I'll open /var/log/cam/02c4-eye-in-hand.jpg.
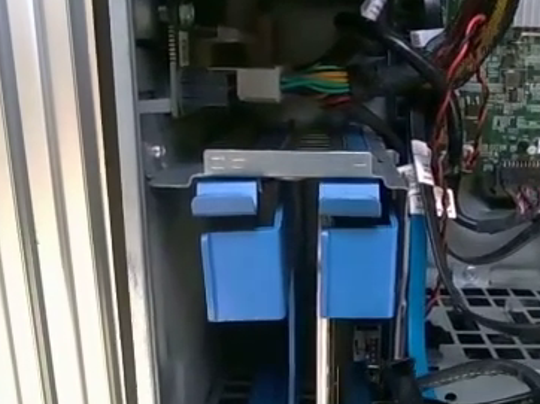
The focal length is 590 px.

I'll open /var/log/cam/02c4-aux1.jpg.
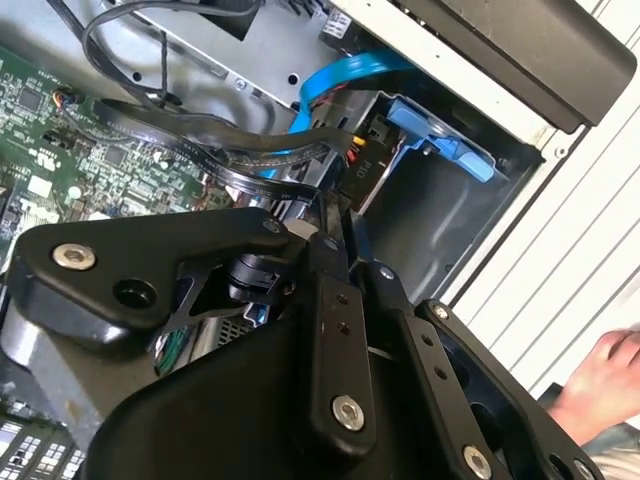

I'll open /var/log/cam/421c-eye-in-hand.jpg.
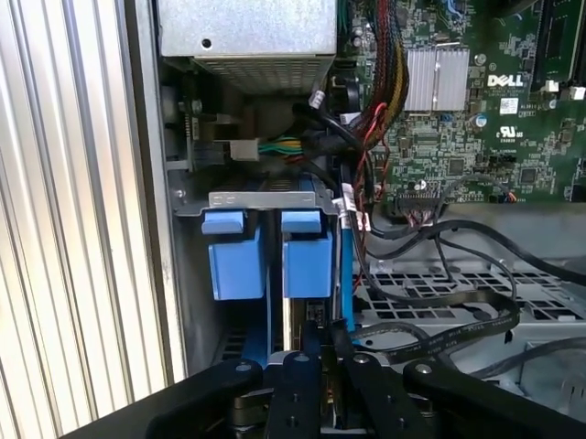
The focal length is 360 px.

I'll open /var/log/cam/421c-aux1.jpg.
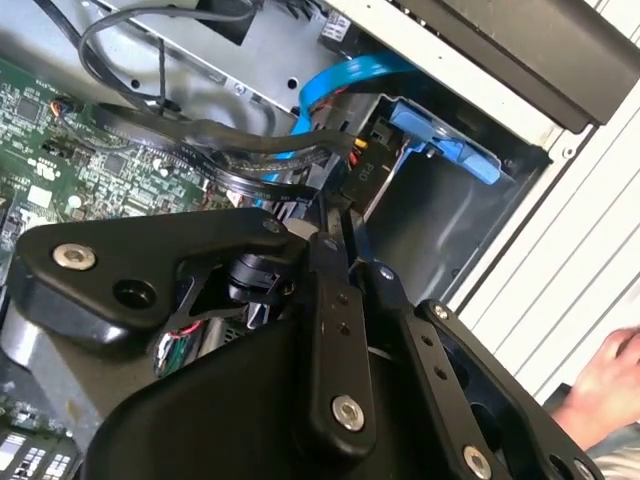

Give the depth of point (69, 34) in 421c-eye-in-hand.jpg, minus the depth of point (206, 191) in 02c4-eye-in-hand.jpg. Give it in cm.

11.9 cm

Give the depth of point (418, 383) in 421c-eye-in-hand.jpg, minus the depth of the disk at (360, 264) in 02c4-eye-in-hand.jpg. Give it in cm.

-6.8 cm

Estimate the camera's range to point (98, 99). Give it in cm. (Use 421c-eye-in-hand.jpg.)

28.8 cm

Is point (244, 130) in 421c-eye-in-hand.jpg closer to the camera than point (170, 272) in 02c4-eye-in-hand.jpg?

no

